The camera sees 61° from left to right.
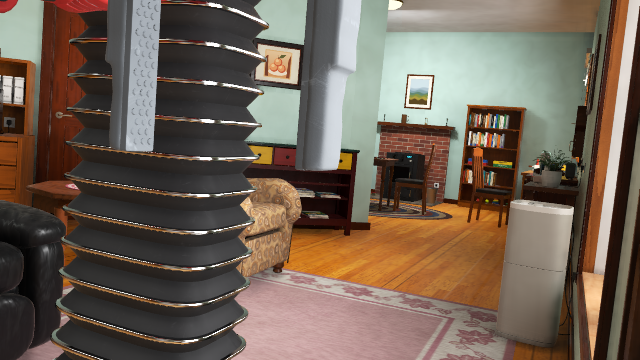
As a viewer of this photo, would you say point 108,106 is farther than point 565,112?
No

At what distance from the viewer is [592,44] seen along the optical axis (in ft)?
28.505

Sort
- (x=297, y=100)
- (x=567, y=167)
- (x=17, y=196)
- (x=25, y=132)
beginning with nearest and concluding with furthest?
(x=17, y=196), (x=25, y=132), (x=567, y=167), (x=297, y=100)

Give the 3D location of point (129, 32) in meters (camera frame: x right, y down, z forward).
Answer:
(-0.080, -0.062, 0.228)

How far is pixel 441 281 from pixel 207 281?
3.293 metres

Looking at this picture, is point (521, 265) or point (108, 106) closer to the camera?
point (108, 106)

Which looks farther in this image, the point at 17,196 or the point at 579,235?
the point at 17,196

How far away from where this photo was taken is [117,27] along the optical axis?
230mm

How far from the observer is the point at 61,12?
15.788ft

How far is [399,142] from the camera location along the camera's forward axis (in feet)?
32.902

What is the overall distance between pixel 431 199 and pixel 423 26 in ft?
9.762

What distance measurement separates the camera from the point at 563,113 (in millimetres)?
8898

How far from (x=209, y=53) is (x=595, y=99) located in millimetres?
3889

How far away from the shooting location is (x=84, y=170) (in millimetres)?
949

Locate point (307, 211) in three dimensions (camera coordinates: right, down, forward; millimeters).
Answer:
(-128, 323, 5578)

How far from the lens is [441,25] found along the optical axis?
9.149 m

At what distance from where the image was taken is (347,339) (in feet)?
8.655

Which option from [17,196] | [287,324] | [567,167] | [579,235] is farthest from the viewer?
[567,167]

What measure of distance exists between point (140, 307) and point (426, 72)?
30.942 feet

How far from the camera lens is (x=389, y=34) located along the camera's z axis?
33.073ft

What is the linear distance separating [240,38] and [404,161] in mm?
8553

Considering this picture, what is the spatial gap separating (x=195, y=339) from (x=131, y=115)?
2.347ft

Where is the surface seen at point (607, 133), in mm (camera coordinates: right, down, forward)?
(1405, -227, 2658)
